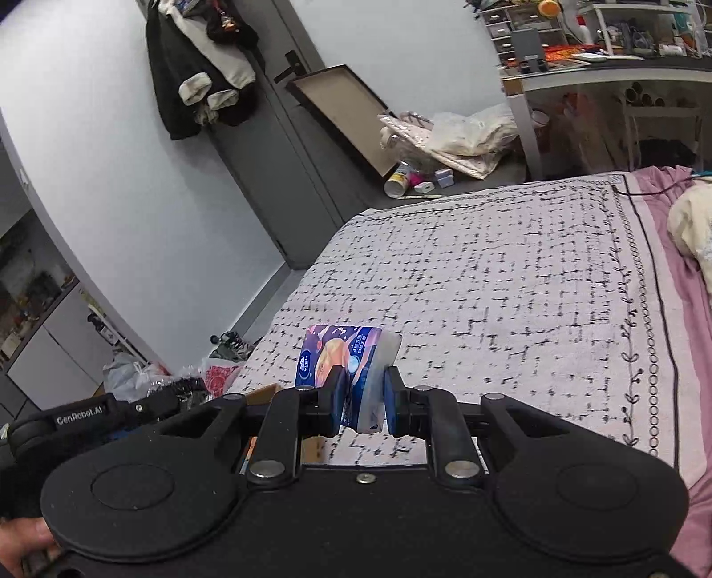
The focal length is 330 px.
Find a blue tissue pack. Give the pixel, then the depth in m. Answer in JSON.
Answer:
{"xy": [338, 356], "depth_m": 0.148}

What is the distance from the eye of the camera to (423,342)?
432 millimetres

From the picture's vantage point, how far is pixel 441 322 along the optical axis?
0.442m

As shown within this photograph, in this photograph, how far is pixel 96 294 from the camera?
1.073 m

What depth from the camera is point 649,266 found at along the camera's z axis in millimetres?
322

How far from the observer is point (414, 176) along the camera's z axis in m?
0.940

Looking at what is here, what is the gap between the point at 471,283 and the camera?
47.6cm

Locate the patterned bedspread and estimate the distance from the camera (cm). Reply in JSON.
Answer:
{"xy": [512, 276], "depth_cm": 44.7}

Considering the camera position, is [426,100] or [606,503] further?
[426,100]

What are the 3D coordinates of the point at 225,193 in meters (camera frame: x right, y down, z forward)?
(-0.726, -0.512, 1.559)

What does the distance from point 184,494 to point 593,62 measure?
811 mm

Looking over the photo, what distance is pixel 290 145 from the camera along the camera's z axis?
4.455ft

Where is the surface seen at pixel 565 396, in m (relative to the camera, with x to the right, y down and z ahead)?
(0.195, 0.102, 0.272)

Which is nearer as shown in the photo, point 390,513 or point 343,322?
point 390,513

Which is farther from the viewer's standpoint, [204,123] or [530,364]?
[204,123]

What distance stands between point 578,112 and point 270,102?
1182 mm

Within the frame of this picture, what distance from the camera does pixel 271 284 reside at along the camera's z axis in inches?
70.38

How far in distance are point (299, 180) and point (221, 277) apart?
608 mm

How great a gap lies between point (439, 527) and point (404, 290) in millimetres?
507
